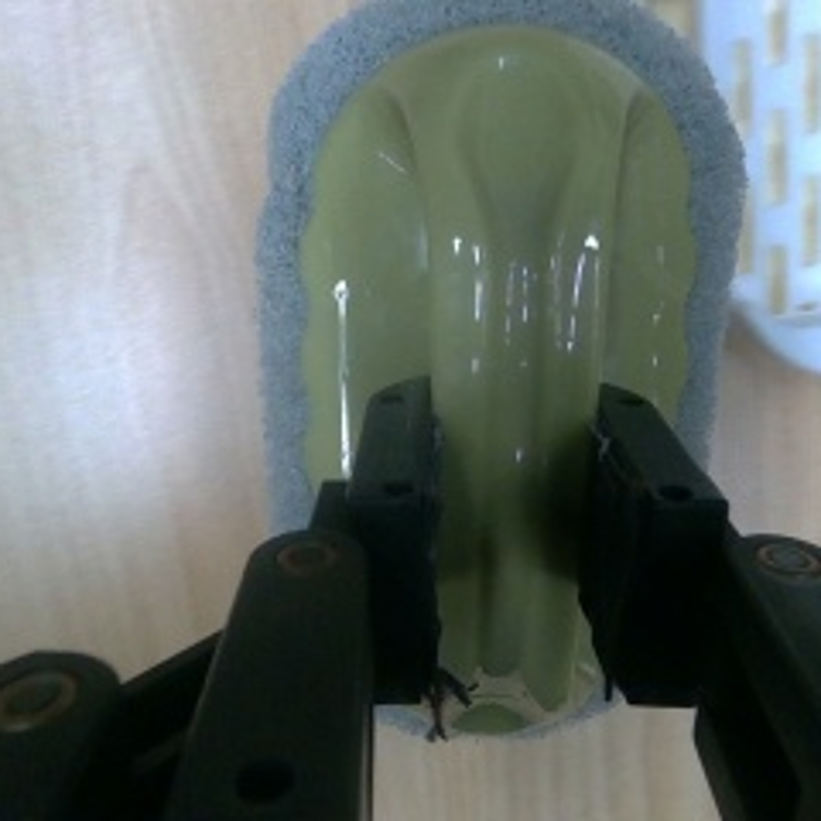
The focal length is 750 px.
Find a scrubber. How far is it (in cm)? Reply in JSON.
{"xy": [504, 210], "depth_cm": 8.0}
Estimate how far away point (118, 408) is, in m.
0.183
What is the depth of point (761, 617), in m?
0.064
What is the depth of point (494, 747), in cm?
22.1
